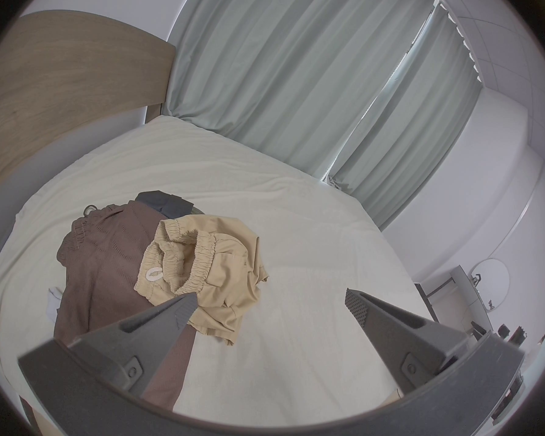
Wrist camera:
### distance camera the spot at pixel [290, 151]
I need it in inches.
48.2 in.

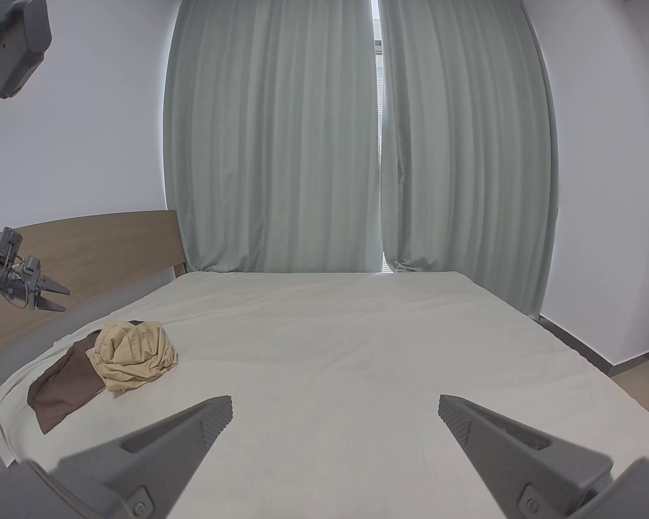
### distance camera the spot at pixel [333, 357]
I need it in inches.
21.8 in.

